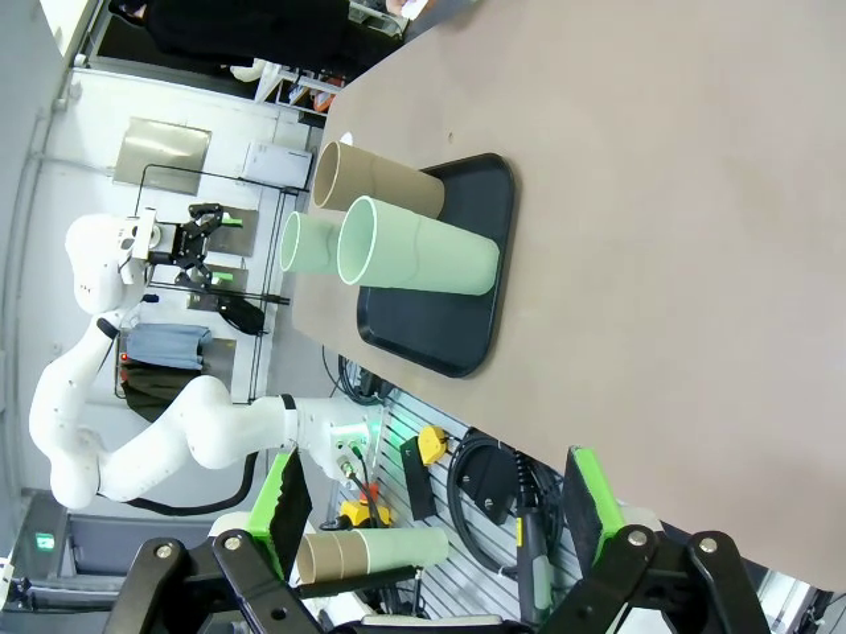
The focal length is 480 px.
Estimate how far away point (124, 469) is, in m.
0.78
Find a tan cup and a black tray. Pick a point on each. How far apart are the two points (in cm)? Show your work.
Tan cup: at (350, 172), depth ≈ 53.1 cm
Black tray: at (442, 330), depth ≈ 59.4 cm
Difference in the image plane ≈ 21.3 cm
Depth difference = 59.4 − 53.1 = 6.3 cm
Distance = √(difference in the image plane² + depth difference²) = √(21.3² + 6.3²) = 22.2 cm
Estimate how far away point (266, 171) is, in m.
3.85
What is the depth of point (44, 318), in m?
3.18
